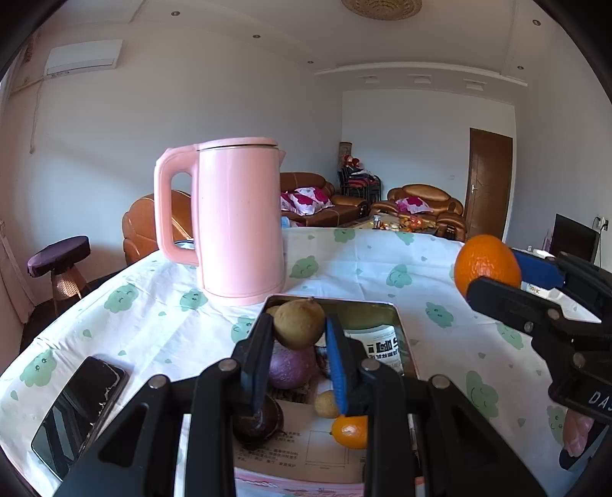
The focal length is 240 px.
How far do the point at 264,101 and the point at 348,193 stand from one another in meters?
2.168

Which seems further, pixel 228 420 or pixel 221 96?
pixel 221 96

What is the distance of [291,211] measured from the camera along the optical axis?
2.461 meters

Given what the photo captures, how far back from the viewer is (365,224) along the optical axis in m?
2.099

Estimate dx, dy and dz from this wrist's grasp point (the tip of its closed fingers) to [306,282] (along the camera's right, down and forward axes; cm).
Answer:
(1.1, 0.0, 25.5)

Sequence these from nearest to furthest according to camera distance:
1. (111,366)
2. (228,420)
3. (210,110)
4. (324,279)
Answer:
(228,420) → (111,366) → (324,279) → (210,110)

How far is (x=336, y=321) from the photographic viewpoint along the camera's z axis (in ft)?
0.360

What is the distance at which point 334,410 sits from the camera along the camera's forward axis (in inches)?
6.09

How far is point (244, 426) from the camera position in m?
0.133

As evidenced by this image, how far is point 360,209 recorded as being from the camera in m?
3.402

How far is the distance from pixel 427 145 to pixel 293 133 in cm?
242.0

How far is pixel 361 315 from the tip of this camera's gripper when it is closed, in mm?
151

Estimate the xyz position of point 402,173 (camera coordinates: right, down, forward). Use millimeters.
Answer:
(1927, -1643, 3837)

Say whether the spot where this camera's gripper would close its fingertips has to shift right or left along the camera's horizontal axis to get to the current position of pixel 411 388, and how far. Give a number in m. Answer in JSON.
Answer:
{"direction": "right", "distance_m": 0.040}

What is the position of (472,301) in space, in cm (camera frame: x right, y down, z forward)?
(8.5, 1.9, 9.1)

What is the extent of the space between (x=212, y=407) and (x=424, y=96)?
193.46 inches

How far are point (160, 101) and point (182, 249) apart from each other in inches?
94.73

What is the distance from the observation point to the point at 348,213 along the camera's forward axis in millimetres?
3048

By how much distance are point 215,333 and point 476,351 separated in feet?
1.075

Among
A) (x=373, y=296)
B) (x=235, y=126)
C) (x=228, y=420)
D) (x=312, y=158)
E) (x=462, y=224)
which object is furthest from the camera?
(x=312, y=158)

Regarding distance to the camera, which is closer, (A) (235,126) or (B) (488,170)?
(A) (235,126)

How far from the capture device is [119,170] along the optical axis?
1.565m

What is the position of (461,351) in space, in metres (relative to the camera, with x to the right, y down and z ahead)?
(0.198, 0.111, 0.221)

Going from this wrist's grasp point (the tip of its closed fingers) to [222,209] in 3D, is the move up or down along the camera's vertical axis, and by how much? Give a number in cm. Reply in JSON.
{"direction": "up", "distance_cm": 10.1}

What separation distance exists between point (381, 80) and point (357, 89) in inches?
28.63

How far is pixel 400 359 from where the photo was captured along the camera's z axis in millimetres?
204

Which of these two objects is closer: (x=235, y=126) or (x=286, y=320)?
(x=286, y=320)
